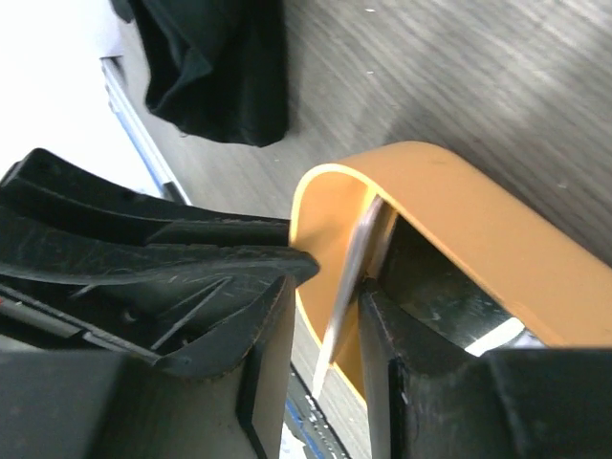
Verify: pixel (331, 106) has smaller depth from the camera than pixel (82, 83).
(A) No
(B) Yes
B
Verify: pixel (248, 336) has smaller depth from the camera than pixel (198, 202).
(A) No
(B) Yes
B
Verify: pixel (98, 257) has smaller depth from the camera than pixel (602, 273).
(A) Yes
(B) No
B
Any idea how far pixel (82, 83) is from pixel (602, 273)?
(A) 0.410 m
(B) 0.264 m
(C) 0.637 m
C
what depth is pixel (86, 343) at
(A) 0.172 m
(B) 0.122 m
A
